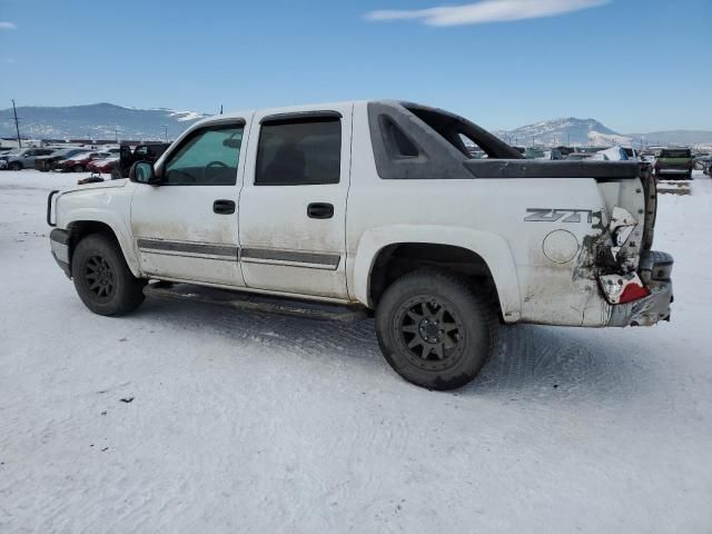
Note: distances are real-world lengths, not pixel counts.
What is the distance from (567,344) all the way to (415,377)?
5.21ft

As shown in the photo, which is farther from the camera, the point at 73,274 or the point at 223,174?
the point at 73,274

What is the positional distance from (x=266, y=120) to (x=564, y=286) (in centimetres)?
242

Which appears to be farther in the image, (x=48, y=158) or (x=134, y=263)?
(x=48, y=158)

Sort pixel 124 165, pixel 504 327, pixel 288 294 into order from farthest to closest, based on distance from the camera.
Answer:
pixel 124 165 > pixel 504 327 > pixel 288 294

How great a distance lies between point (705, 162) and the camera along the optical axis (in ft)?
108

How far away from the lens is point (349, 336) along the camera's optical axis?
445cm

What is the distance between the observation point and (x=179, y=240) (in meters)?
4.27

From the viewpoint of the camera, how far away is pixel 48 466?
261 centimetres

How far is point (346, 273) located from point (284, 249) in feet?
1.68

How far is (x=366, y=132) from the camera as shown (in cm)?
356

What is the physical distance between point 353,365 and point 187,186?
6.34 ft

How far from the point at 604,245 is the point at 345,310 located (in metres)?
1.73

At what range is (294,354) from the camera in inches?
160

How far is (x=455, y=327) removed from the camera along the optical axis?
11.0 ft

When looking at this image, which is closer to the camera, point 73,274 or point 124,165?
point 73,274

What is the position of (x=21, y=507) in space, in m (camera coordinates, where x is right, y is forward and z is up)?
(-1.45, 2.31, -1.05)

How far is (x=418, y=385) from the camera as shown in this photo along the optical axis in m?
3.52

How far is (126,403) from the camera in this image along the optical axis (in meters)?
3.26

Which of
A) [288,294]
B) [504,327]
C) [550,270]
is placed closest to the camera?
[550,270]

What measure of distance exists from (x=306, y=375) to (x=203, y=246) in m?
1.33

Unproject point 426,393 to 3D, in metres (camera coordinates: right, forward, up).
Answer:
(0.46, 3.45, -0.82)

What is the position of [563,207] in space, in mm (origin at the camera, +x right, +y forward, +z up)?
(1137, 2918, 326)
